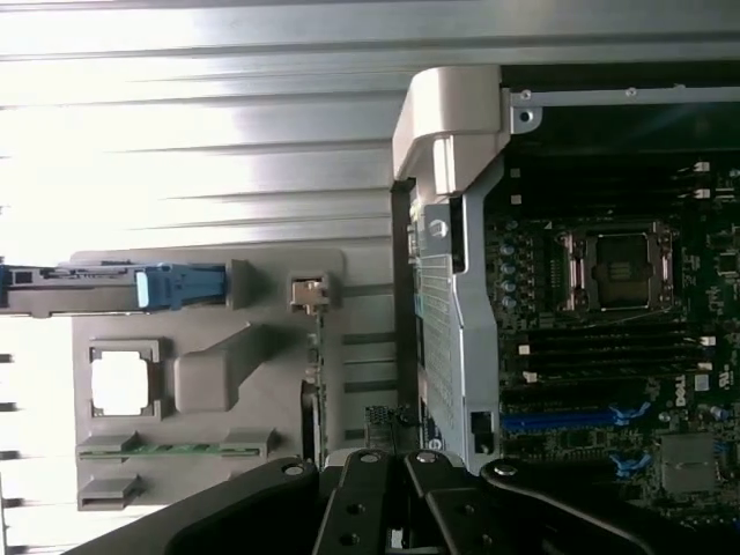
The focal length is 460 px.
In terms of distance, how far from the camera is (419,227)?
31.7 cm

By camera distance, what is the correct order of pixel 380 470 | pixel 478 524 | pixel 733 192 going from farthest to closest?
pixel 733 192 > pixel 380 470 > pixel 478 524

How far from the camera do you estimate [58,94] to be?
0.37 meters

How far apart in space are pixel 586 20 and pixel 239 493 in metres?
0.43

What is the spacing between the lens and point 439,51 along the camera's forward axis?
36.9 centimetres

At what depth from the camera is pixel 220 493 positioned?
3.52 inches

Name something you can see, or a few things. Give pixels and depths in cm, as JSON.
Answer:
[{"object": "gpu", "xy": [313, 383], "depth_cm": 29.7}]

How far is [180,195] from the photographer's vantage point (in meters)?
0.37

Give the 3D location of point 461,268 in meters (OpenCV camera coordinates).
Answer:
(0.046, -0.007, 0.224)

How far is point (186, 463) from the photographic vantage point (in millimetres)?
369

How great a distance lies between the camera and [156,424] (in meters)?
0.37

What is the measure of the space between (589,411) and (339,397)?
0.20m

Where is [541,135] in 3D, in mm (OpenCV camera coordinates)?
(112, -95, 293)

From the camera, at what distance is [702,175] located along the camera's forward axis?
349 mm

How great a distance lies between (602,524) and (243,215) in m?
0.34

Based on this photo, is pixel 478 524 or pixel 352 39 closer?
pixel 478 524

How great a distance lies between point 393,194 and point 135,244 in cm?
21.4

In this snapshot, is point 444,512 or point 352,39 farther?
point 352,39
